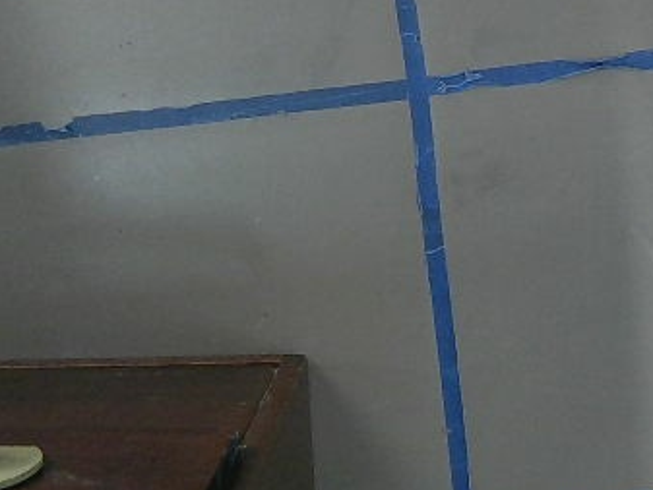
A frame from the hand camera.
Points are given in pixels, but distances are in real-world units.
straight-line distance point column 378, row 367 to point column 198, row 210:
124 millimetres.
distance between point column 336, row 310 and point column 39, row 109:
179 millimetres.
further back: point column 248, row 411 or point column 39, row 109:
Point column 39, row 109.
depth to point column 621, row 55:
427 millimetres.
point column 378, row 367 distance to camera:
478 millimetres.
